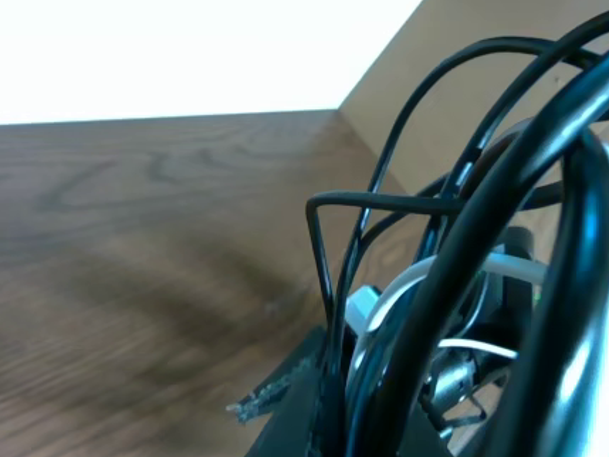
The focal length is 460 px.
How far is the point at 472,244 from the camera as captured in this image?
6.1cm

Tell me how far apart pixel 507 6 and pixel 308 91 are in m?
0.394

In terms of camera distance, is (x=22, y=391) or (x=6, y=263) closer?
(x=22, y=391)

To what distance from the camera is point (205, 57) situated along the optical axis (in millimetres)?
616

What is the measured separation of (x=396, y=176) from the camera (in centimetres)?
99.4

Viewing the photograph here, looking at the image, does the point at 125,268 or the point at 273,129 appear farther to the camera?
the point at 273,129

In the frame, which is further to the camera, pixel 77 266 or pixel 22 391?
pixel 77 266

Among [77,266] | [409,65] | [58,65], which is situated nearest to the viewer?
[77,266]

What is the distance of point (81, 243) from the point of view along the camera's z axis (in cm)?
46.9

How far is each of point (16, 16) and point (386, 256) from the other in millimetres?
576

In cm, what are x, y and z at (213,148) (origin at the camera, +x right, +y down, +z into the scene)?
(-12.9, -11.6, 68.6)

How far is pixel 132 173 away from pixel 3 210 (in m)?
0.146

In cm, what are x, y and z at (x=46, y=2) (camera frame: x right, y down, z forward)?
(-22.4, -19.8, 42.6)

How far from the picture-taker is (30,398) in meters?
0.362

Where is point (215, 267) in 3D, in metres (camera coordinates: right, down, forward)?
(-0.102, 0.045, 0.546)

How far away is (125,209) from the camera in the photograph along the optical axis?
1.721 ft

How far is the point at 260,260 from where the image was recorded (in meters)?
0.597

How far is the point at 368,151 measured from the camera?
39.82 inches

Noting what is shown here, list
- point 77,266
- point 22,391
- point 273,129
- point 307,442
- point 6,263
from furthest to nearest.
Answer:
point 273,129 > point 77,266 > point 6,263 > point 22,391 > point 307,442

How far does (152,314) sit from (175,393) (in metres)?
0.081

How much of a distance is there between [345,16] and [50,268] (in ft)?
1.893

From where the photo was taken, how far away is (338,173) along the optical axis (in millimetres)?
863

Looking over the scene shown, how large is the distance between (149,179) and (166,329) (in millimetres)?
200
